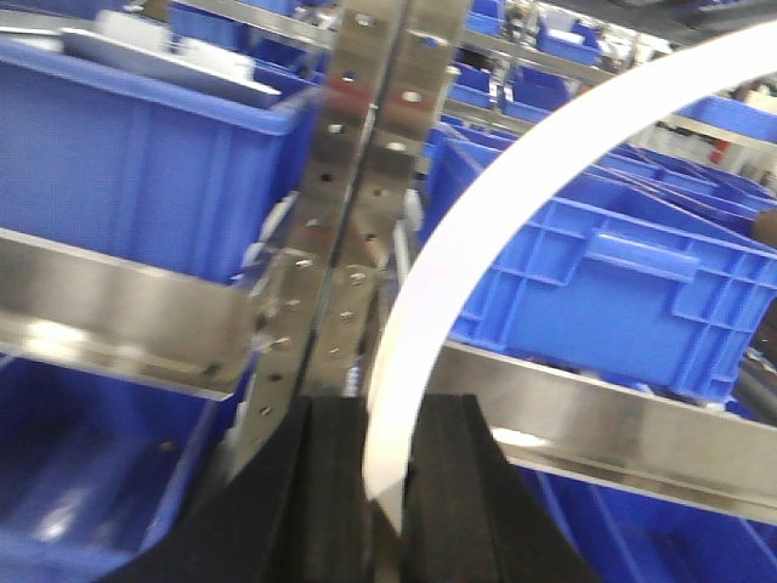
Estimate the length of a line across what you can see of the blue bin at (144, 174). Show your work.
True size: about 15.1 cm
Edges: (134, 259), (156, 82)
Apparent size = sqrt((156 - 134)^2 + (259 - 82)^2) = 178 px
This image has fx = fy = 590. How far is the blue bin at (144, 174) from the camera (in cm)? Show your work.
Depth = focal length * true size / apparent size = 590 * 15.1 / 178 = 50.1 cm
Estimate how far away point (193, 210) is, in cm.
50.3
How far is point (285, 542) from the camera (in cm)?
7.6
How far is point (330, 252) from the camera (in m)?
0.561
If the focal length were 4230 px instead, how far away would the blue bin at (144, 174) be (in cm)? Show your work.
Depth = focal length * true size / apparent size = 4230 * 15.1 / 178 = 358.8 cm
